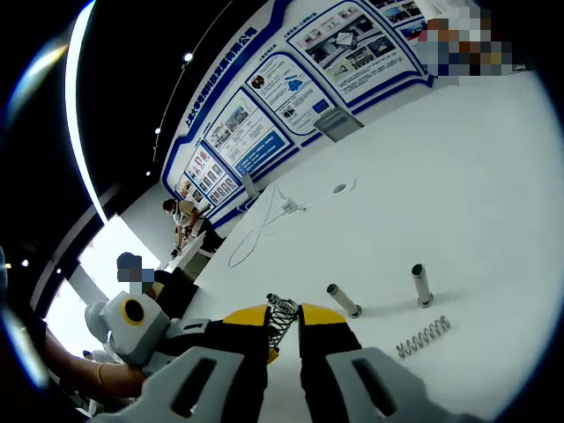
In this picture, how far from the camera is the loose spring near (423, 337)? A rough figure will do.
104 mm.

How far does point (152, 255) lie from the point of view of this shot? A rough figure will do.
3565 mm.

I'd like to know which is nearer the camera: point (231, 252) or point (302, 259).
Point (302, 259).

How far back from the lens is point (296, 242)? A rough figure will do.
415 mm.

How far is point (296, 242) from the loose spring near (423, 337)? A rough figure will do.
330 mm.

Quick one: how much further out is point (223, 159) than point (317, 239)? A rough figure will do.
2533 mm.

